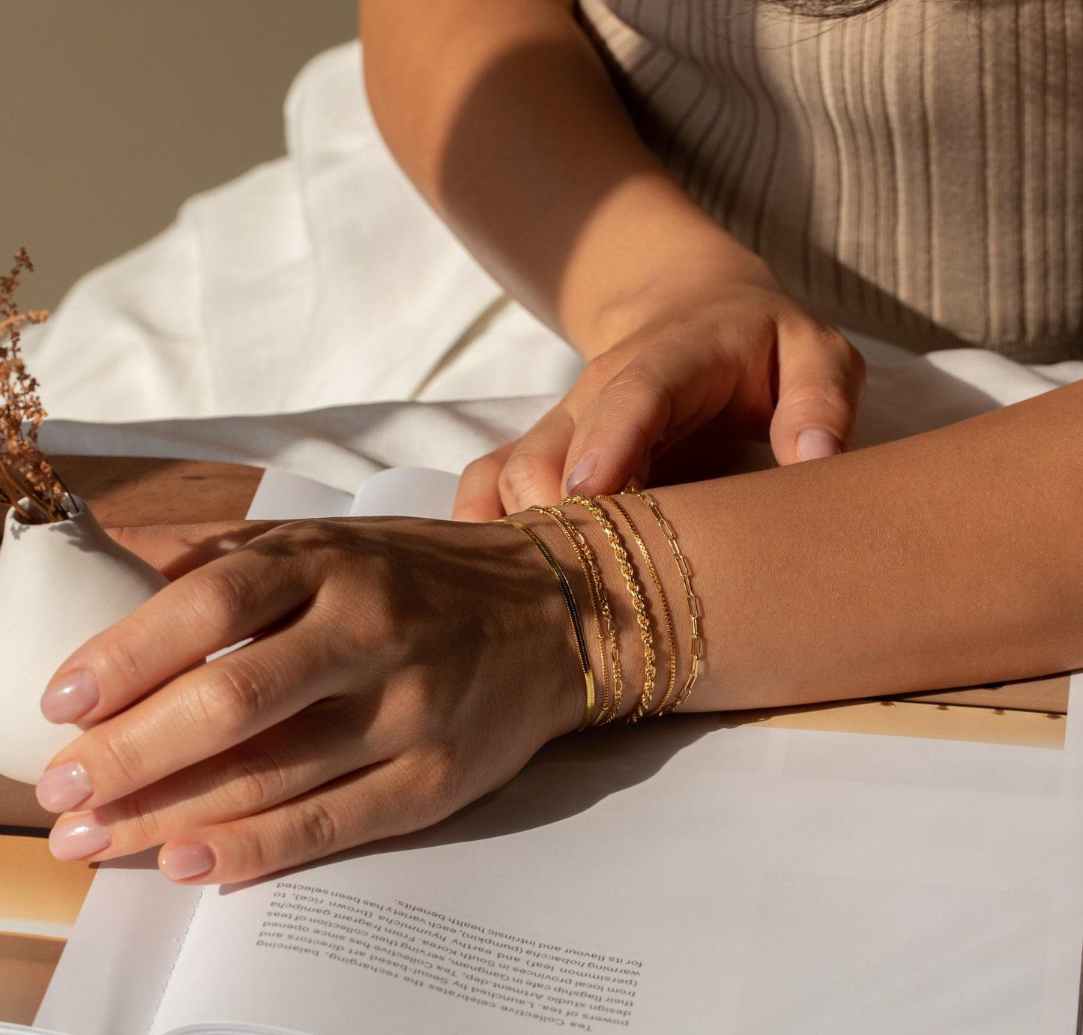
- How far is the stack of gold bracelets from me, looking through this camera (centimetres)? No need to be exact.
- 49 cm.
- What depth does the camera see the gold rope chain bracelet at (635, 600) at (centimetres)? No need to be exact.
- 50 cm.
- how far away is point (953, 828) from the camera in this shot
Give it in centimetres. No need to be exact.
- 46 cm.
